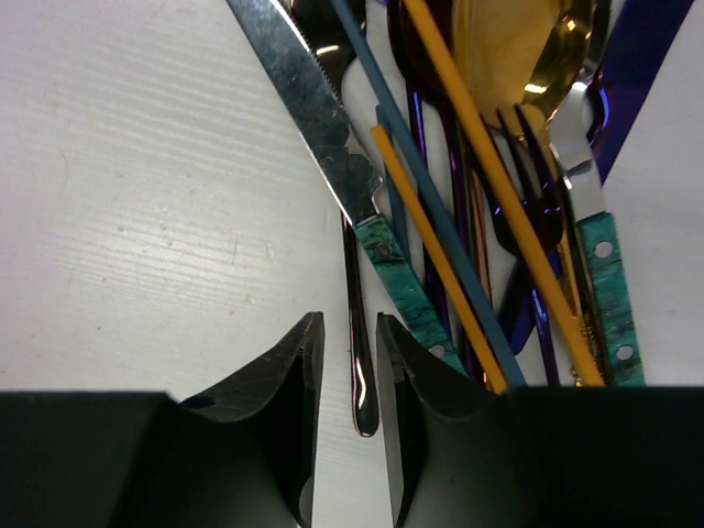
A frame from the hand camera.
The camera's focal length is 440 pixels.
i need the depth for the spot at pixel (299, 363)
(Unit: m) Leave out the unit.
0.099
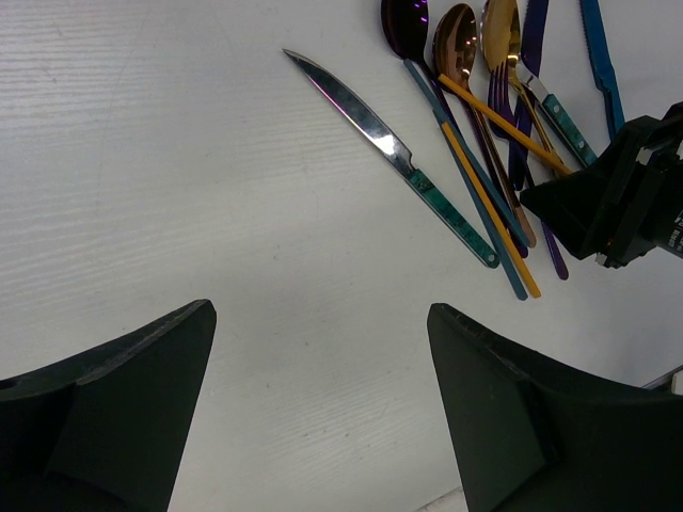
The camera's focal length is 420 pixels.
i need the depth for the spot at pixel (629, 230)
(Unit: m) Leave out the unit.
0.258
